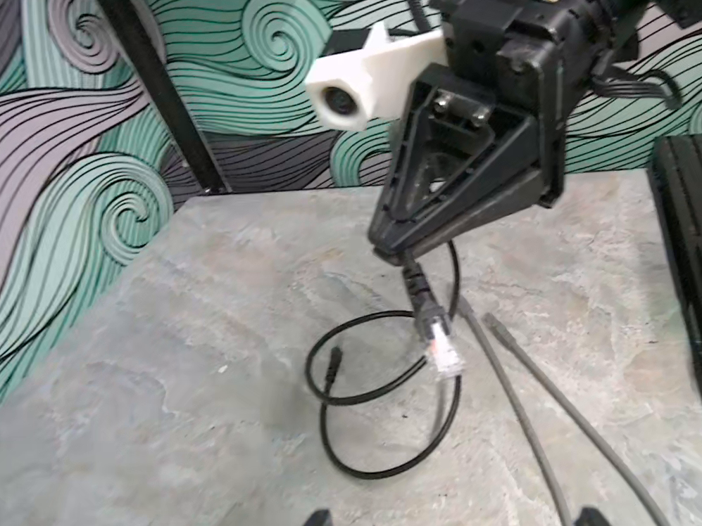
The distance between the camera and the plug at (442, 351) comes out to 0.17 m.
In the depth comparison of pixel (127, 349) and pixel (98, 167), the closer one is pixel (127, 349).
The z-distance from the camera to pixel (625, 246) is 0.47 m.
